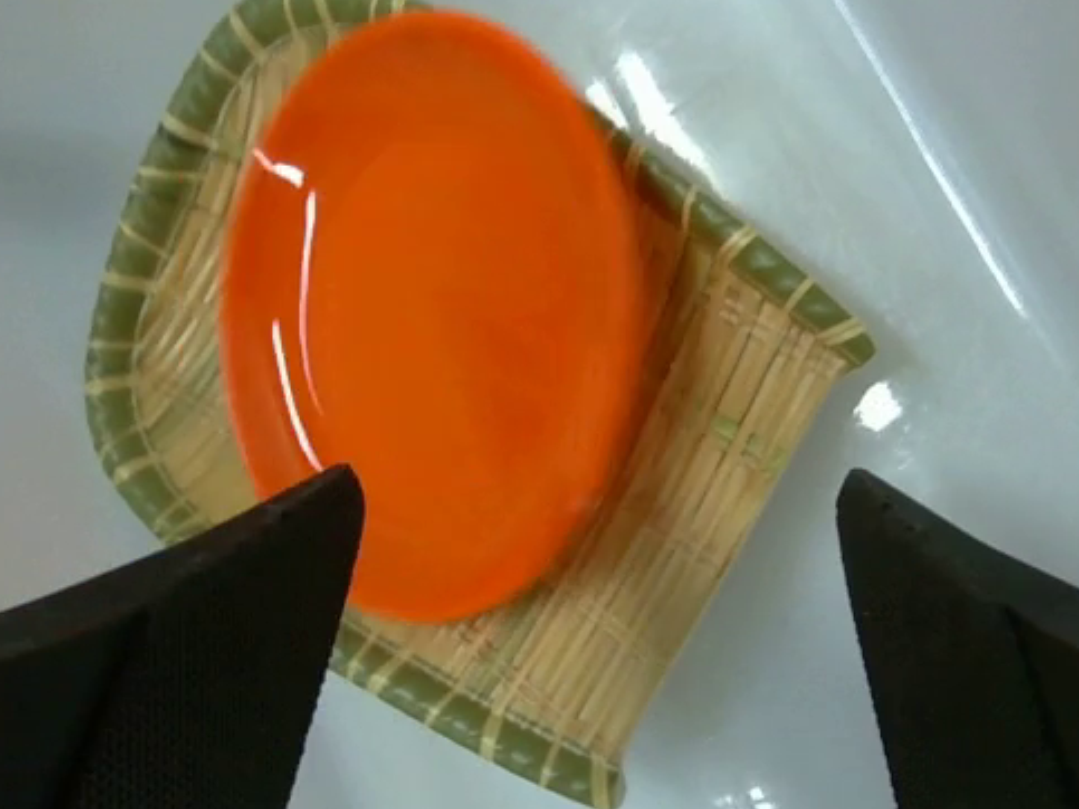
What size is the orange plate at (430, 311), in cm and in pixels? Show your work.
Actual span ≈ 15.1 cm
Edges: (432, 12), (432, 620)
Span in pixels = 620 − 12 = 608 px
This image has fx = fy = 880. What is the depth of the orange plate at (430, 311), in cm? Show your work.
Distance from the camera = focal length × actual span ÷ span in pixels = 880 × 15.1 ÷ 608 = 21.9 cm
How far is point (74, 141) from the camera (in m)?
0.280
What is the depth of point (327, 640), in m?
0.133
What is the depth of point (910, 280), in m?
0.202
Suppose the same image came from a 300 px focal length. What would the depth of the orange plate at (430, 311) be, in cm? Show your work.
Distance from the camera = focal length × actual span ÷ span in pixels = 300 × 15.1 ÷ 608 = 7.5 cm
